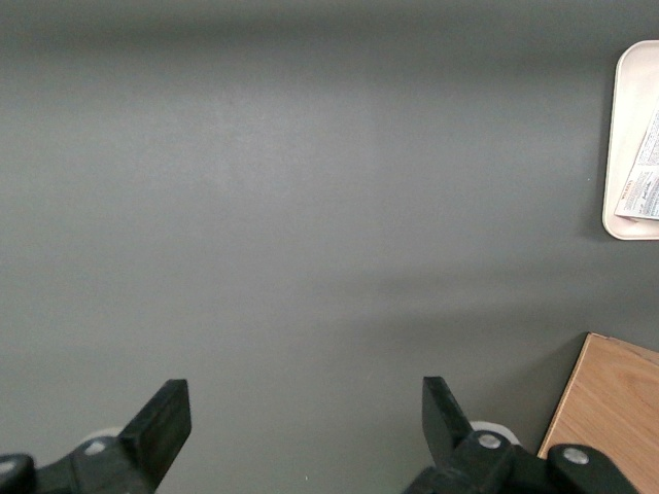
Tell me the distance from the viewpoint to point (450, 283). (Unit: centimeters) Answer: 58.0 cm
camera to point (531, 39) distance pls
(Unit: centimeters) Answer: 52.4 cm
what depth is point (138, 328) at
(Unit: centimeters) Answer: 59.2 cm
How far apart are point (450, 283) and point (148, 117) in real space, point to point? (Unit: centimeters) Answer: 48.1 cm
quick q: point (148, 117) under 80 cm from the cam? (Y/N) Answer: Y
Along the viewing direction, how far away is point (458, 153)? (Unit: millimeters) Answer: 550 mm
